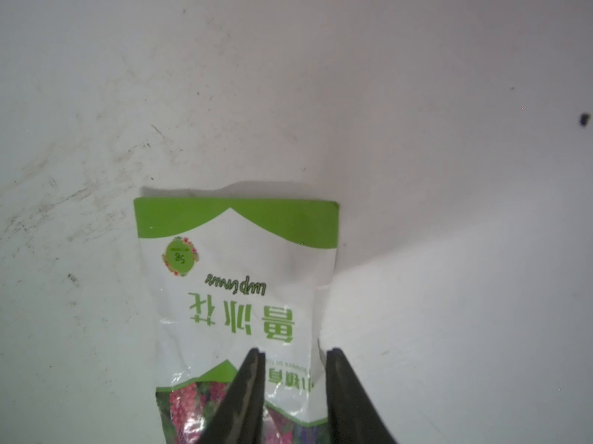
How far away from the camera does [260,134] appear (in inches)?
4.44

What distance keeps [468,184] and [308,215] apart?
0.223 ft

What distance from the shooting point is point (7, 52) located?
4.70 inches

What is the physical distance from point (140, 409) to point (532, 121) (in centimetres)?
24.1

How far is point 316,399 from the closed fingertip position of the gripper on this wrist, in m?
0.054

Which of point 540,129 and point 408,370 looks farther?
point 408,370

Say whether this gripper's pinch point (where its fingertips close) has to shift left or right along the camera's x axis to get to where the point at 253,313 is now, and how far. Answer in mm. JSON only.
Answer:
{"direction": "left", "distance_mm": 20}

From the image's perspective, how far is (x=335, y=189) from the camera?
0.372 feet

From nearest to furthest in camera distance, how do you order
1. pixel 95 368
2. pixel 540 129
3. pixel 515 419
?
pixel 540 129, pixel 515 419, pixel 95 368

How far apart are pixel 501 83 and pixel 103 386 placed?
0.250m

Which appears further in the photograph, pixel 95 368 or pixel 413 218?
pixel 95 368

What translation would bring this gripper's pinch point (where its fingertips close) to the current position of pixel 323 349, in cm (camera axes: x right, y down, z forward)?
(1.6, 1.1, 3.3)

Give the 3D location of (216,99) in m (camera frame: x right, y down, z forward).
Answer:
(-0.036, -0.052, 0.112)

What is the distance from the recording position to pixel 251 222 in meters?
0.118

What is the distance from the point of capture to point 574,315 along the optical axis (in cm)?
11.2

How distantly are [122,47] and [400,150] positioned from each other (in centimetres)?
13.4

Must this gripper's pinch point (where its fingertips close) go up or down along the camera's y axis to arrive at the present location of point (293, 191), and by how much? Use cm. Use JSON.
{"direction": "up", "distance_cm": 6.4}

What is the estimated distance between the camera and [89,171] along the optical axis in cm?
12.6

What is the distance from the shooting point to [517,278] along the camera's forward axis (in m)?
0.110

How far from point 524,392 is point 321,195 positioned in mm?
129

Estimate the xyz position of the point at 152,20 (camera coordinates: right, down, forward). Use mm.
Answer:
(-65, -84, 109)

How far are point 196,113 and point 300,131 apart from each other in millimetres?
49

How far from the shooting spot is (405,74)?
4.01 inches

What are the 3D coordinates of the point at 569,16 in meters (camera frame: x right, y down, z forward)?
(0.098, -0.069, 0.092)

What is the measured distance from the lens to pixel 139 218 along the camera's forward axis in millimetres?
125

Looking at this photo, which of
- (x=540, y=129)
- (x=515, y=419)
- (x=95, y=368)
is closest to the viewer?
(x=540, y=129)

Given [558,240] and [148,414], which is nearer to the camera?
[558,240]
